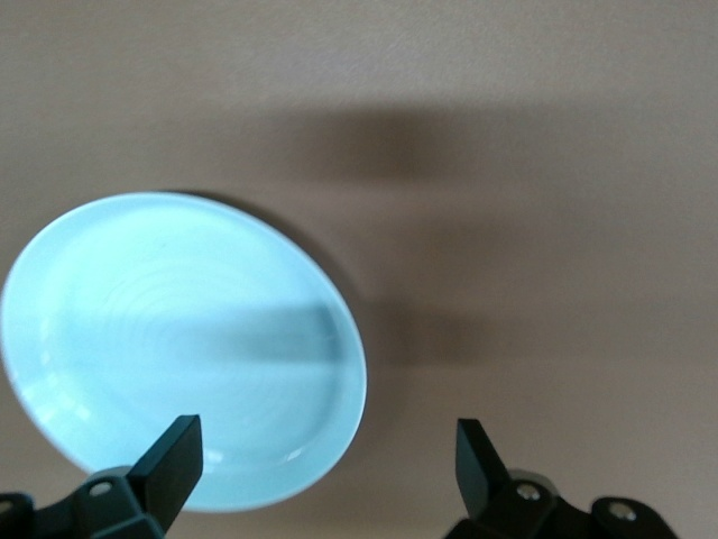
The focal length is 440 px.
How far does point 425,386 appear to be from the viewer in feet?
0.771

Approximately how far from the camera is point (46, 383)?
23.8 cm

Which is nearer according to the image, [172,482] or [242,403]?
[172,482]

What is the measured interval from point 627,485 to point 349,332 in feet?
0.625

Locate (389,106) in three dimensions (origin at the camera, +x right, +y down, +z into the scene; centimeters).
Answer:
(1.2, -7.1, 18.6)

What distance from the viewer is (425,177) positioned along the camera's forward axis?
19.5cm

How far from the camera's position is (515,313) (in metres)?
0.216

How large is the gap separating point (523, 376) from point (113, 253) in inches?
8.65

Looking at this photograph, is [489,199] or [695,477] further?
[695,477]

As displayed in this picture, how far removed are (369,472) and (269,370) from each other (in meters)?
0.089

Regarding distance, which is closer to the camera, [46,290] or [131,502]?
[131,502]

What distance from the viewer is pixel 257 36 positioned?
17.9 centimetres

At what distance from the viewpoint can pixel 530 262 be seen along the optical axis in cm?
20.7

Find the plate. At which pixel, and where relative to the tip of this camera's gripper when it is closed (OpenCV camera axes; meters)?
[181,343], offset (-0.087, -0.021, 0.069)

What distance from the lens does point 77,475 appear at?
276 mm

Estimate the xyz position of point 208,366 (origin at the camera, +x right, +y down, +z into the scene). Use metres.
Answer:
(-0.084, 0.052, 0.238)

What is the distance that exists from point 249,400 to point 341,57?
18.2 cm

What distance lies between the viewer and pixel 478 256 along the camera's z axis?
0.679 feet
